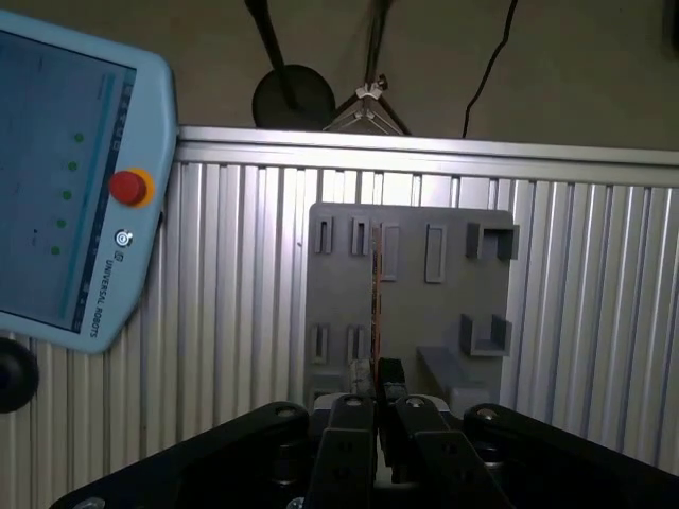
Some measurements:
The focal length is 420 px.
Q1. Q: distance between the spot at pixel (x=25, y=116) and the spot at pixel (x=162, y=281) in cm? Answer in JSON.
A1. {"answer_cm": 19.8}

Q2. Pick the farther one: the spot at pixel (x=526, y=57) or the spot at pixel (x=109, y=293). Answer in JSON.
A2. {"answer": "spot at pixel (x=526, y=57)"}

Q3. What distance is the spot at pixel (x=72, y=251) from the camera at in cm? Answer in JSON.
A3. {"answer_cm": 40.0}

